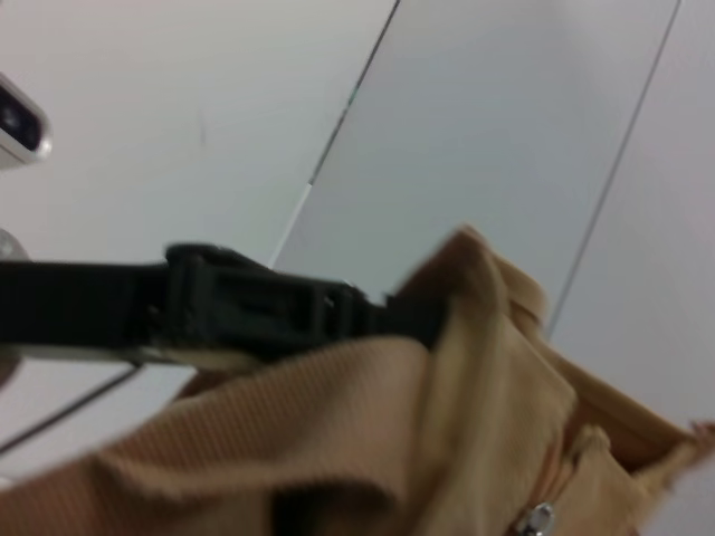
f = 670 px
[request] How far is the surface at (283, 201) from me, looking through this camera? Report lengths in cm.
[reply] roughly 87.9 cm
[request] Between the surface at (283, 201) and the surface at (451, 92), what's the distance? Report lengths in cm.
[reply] roughly 25.3 cm
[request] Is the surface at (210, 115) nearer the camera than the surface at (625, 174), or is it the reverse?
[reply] the surface at (625, 174)
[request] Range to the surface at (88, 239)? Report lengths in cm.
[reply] roughly 72.3 cm
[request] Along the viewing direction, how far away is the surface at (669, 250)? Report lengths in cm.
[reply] roughly 60.1 cm
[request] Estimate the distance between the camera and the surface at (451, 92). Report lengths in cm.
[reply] roughly 82.2 cm
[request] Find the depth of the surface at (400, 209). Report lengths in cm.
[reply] roughly 79.0 cm
